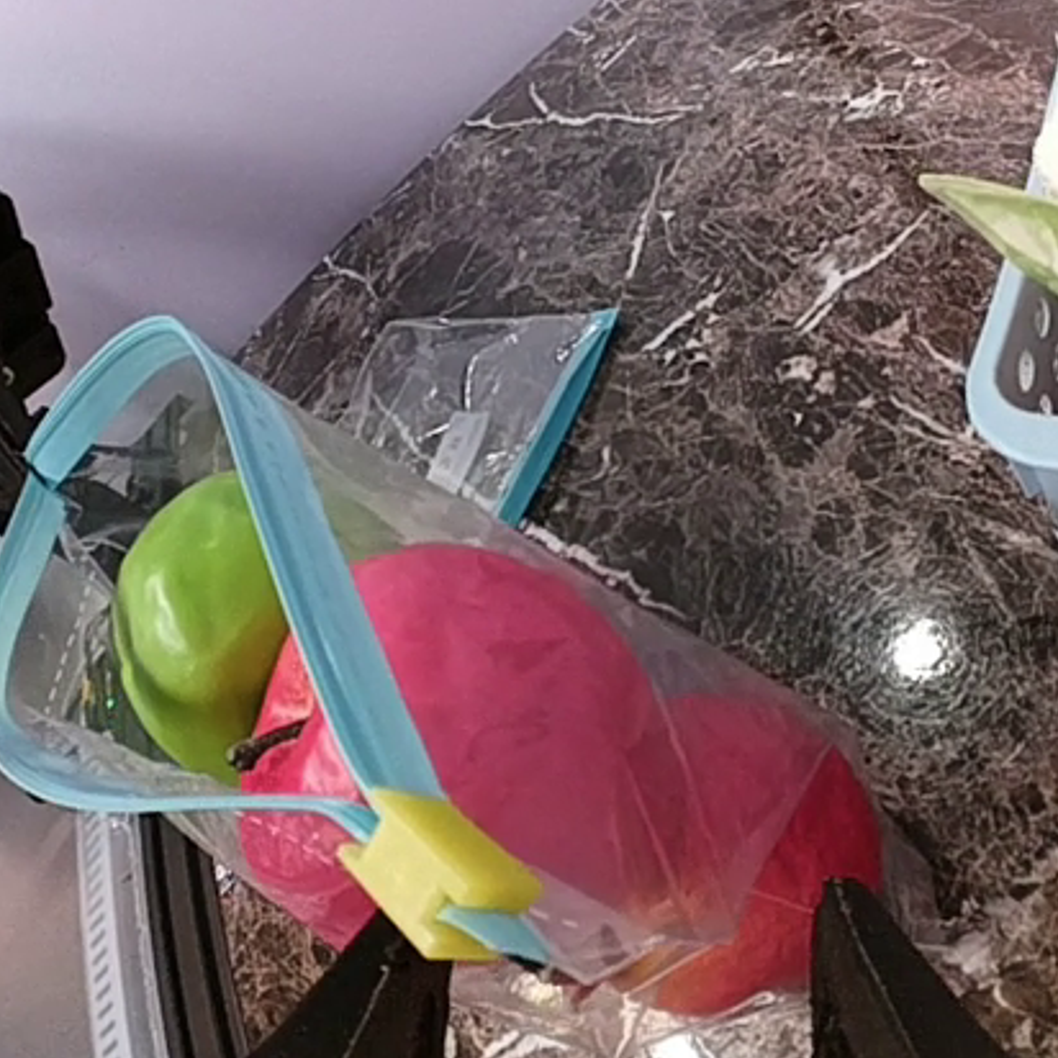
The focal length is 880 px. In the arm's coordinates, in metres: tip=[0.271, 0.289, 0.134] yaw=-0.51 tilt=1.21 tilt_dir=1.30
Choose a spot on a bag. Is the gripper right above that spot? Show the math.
Bag: at (489, 753)
Spot straight below the gripper: (631, 920)
Error right in the picture: about -0.019 m
Error up in the picture: about 0.023 m
Picture right, in the arm's axes = (cos(yaw), sin(yaw)) = (cos(-0.51), sin(-0.51)) = (0.873, -0.488)
Picture up, in the arm's axes = (-sin(yaw), cos(yaw)) = (0.488, 0.873)
Move = error right * picture right + error up * picture up = -0.019 * (0.873, -0.488) + 0.023 * (0.488, 0.873) = (-0.005, 0.029) m
Goal = tip + move = (0.271, 0.289) + (-0.005, 0.029) = (0.266, 0.318) m
Distance to move = sqrt((-0.005)^2 + 0.029^2) = 0.029 m
Lined up (within 0.02 m)? 0.029 >= 0.02, so no
